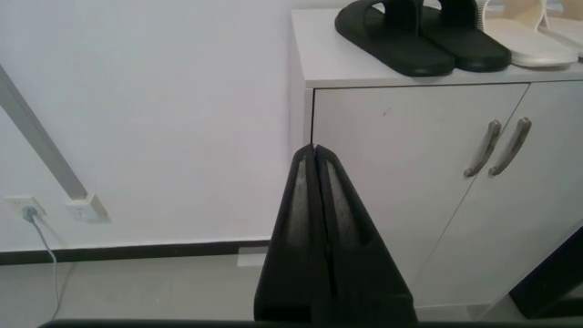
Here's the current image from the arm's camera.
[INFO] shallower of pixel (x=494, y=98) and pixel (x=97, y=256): Pixel (x=494, y=98)
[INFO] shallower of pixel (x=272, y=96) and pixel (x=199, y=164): Pixel (x=272, y=96)
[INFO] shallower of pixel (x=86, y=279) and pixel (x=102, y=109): Pixel (x=102, y=109)
